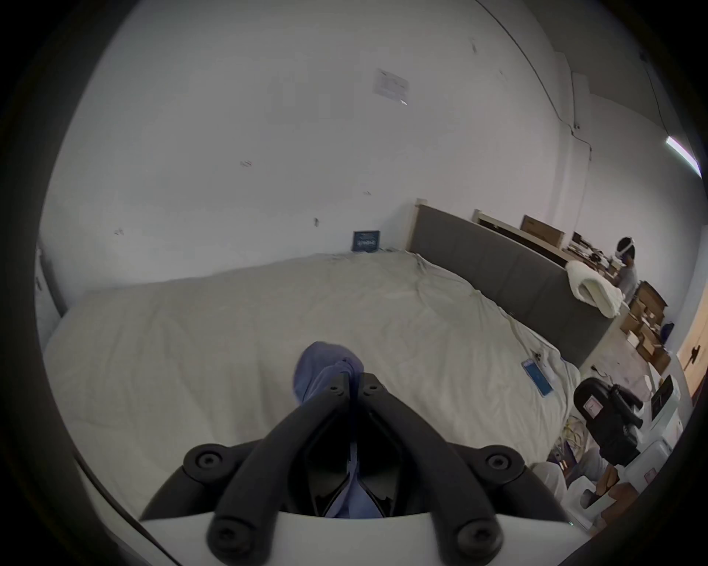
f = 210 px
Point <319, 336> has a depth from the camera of 22.9 inches.
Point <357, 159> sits 36.5 inches from the camera.
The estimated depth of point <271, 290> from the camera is 29.8 inches.
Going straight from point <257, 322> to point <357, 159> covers 34.3 inches.
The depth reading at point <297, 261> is 39.1 inches.
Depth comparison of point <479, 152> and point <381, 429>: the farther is point <479, 152>.
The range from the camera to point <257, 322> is 23.5 inches.
